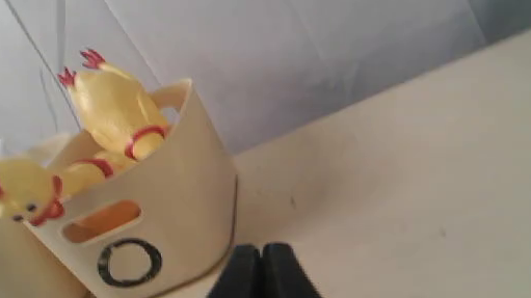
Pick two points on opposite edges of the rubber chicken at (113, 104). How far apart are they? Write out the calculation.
Actual size ≈ 8.4 cm
Opposite edges: (84, 127), (140, 84)
Size in the image = √((140 − 84)² + (127 − 84)²) = 71 px
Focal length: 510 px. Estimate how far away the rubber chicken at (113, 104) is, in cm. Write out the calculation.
Depth = focal length × actual size ÷ size in the image = 510 × 8.4 ÷ 71 = 60.3 cm
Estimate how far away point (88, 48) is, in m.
0.81
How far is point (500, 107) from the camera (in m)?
0.52
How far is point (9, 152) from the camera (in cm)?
91.9
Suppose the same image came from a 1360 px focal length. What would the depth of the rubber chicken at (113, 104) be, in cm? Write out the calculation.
Depth = focal length × actual size ÷ size in the image = 1360 × 8.4 ÷ 71 = 160.9 cm
